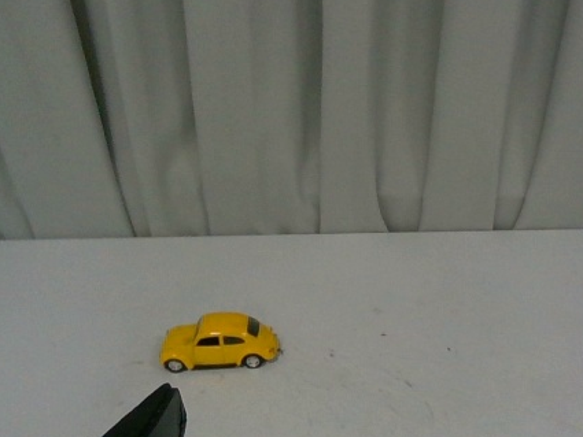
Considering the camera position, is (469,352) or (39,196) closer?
(469,352)

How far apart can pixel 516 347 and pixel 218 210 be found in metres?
0.365

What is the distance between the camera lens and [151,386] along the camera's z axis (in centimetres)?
47.2

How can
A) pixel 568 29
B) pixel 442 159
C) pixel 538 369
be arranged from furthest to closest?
pixel 442 159 → pixel 568 29 → pixel 538 369

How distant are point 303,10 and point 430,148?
0.198 metres

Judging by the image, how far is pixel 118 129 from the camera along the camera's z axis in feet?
2.084

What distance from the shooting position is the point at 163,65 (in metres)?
0.597

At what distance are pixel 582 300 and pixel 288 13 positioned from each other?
0.426 m

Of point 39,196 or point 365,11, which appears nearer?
point 365,11

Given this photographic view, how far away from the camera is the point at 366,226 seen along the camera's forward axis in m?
0.674

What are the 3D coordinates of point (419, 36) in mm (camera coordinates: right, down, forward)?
(132, -188, 572)

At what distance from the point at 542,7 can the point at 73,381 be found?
57.9 centimetres

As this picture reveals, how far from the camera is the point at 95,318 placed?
579mm

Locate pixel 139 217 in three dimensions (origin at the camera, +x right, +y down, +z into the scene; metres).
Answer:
(-0.186, 0.000, 0.689)

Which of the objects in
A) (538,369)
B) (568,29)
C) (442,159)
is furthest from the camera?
(442,159)

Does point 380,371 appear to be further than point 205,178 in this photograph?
No

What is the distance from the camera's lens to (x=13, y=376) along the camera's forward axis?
1.639 ft

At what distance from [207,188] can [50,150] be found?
6.91 inches

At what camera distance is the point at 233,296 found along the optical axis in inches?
23.80

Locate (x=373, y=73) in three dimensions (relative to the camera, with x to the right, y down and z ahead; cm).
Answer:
(8.7, -15.1, 58.1)

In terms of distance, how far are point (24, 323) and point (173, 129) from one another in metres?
0.260

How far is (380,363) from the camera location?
1.575 ft

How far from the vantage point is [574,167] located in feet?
2.004
